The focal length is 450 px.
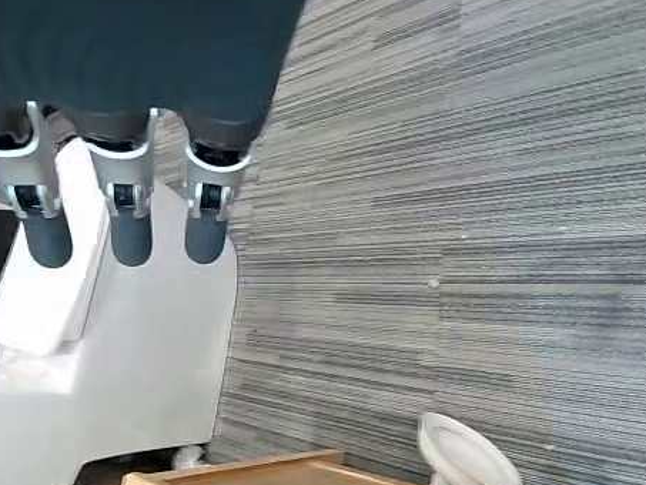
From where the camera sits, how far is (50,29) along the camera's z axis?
49 millimetres

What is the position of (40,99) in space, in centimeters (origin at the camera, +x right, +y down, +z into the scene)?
(-3.8, -1.9, 5.8)

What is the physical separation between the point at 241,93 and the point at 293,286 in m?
0.904

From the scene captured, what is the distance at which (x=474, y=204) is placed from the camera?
2.744ft

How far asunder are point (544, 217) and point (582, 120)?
16.3 centimetres

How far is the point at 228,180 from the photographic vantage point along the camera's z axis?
12.4 centimetres

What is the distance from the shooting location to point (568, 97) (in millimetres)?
816

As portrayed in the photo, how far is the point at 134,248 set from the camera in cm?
16.5

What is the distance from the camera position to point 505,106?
2.837 feet

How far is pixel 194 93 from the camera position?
0.067 meters

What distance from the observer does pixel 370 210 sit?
36.77 inches

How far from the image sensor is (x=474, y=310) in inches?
30.87

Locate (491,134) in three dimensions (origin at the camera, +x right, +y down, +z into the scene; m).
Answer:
(0.289, -0.186, 0.862)

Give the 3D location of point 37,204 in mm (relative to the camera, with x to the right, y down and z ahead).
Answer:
(-85, -12, 126)

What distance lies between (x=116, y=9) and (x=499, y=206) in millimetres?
829
